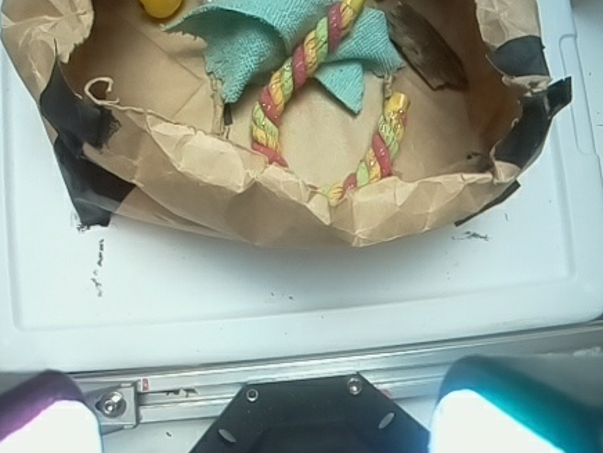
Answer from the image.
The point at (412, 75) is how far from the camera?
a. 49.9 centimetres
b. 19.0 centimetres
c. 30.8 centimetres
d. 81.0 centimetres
c. 30.8 centimetres

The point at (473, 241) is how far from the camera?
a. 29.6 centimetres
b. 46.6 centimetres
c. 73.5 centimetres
a. 29.6 centimetres

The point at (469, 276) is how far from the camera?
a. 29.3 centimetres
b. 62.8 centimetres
a. 29.3 centimetres

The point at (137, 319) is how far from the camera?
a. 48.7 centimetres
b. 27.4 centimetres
b. 27.4 centimetres

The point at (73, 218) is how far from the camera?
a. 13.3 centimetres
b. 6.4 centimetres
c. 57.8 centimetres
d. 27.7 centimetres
d. 27.7 centimetres

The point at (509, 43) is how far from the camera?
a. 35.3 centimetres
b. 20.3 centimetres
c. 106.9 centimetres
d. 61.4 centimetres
b. 20.3 centimetres

